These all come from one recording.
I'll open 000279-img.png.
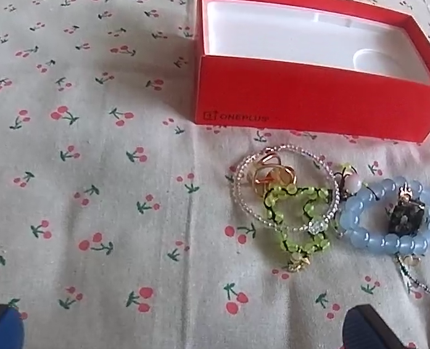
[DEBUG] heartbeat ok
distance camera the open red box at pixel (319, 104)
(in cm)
About 23.1 cm
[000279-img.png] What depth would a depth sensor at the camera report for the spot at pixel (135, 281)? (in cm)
About 17.6 cm
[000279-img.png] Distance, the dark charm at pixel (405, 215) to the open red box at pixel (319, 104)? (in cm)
About 8.8 cm
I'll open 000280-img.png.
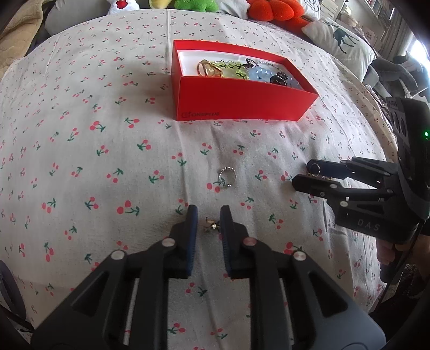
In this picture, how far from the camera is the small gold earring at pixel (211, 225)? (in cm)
About 12.1 cm
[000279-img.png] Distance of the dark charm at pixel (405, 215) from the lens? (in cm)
About 21.4 cm
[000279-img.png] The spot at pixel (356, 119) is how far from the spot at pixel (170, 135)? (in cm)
About 12.4 cm
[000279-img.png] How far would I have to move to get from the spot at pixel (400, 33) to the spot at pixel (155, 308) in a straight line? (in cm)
About 27.5 cm
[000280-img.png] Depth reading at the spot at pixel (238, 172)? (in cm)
About 15.0 cm
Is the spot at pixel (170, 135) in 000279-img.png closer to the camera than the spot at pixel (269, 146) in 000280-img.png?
No
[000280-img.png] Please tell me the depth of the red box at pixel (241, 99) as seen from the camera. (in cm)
About 15.8 cm
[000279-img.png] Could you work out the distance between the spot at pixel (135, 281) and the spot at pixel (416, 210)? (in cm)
About 17.2 cm
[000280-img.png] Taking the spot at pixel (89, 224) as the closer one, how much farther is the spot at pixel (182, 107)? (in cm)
About 5.3 cm
